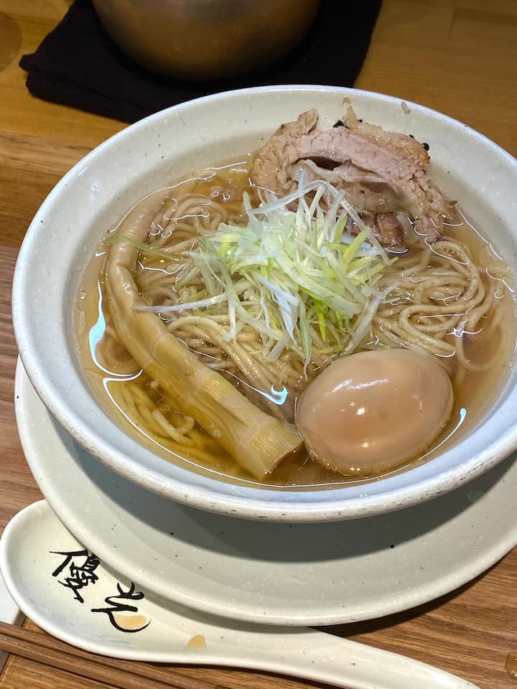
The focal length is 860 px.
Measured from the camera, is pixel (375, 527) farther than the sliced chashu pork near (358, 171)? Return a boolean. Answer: false
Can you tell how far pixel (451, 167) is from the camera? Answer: Maybe 355 millimetres.
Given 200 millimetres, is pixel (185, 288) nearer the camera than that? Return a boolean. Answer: false
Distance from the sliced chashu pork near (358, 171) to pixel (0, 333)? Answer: Best guess: 163 millimetres.
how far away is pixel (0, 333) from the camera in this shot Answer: Approximately 363 millimetres.
